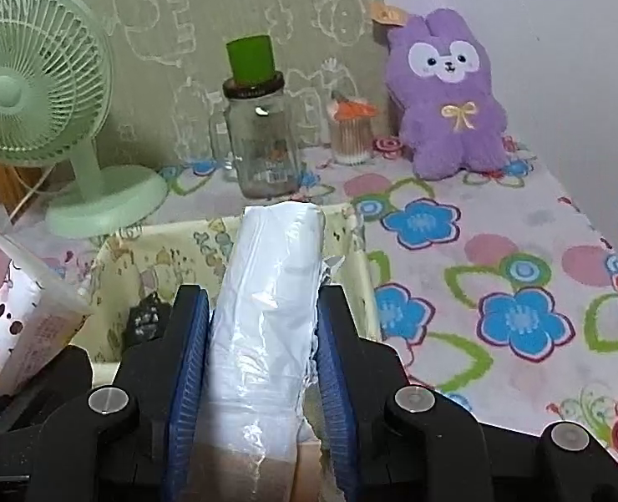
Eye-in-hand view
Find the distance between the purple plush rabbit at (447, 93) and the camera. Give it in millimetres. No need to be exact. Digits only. 572
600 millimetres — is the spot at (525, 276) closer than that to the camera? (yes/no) Yes
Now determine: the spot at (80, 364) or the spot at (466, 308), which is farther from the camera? spot at (466, 308)
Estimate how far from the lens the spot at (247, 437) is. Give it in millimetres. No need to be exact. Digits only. 99
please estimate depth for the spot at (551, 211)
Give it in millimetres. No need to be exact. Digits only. 507
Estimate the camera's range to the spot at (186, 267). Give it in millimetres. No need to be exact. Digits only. 407
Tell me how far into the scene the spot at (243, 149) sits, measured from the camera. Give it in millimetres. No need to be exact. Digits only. 585
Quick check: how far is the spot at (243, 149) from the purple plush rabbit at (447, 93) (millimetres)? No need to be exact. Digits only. 250
